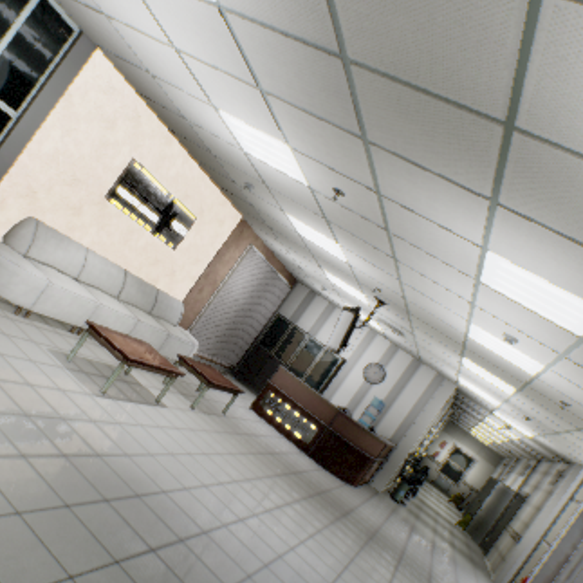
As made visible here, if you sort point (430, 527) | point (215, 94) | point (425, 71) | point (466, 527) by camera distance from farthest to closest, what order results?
1. point (466, 527)
2. point (430, 527)
3. point (215, 94)
4. point (425, 71)

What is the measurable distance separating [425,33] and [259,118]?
2.82 meters

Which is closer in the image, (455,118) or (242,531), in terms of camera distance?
(455,118)

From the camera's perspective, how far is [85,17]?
19.1 feet

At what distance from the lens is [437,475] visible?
31780 mm

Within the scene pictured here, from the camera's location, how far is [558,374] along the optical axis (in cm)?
752

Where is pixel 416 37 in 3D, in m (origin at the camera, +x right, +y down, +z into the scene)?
(0.57, -1.23, 2.87)

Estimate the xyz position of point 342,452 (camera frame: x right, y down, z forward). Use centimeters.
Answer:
(94, 332, 1242)

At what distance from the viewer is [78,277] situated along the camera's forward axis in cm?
827

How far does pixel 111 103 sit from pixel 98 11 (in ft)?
6.66

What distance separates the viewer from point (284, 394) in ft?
42.1

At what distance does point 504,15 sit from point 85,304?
6.65m

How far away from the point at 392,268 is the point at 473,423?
17.2 meters

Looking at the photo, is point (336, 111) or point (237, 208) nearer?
point (336, 111)

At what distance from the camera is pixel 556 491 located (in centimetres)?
1438

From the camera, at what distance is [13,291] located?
259 inches

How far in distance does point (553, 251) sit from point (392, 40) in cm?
202

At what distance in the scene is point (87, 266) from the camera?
838 centimetres

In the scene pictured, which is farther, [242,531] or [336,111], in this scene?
[242,531]

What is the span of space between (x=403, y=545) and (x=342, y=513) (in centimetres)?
181

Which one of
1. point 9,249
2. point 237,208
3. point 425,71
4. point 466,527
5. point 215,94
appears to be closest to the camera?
point 425,71

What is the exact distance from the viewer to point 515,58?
262cm

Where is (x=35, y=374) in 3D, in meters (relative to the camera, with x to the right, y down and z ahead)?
(-2.57, 0.83, 5.45)
